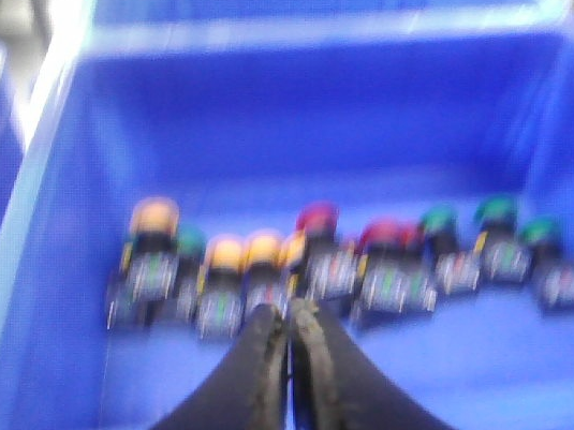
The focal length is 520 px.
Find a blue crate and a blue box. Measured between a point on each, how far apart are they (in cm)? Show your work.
Blue crate: at (123, 4), depth ≈ 58.4 cm
Blue box: at (393, 115), depth ≈ 49.6 cm
Difference in the image plane ≈ 31.2 cm
Depth difference = 58.4 - 49.6 = 8.8 cm
Total distance = sqrt(difference in the image plane^2 + depth difference^2) = sqrt(31.2^2 + 8.8^2) = 32.4 cm
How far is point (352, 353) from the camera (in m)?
0.098
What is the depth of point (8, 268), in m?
0.282
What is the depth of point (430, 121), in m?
0.507
